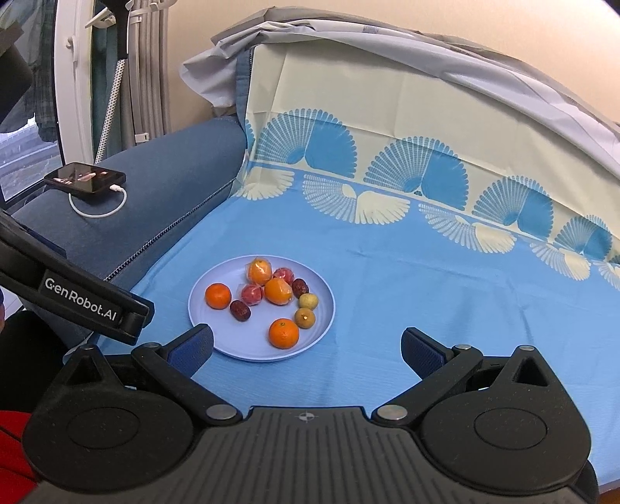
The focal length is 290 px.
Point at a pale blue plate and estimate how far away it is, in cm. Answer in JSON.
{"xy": [240, 340], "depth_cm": 35.1}
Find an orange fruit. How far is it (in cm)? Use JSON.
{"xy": [283, 331], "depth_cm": 34.0}
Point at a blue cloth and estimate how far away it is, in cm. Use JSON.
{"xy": [392, 277], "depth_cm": 48.4}
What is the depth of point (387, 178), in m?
0.699
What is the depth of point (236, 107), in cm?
71.0
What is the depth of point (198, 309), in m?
0.376
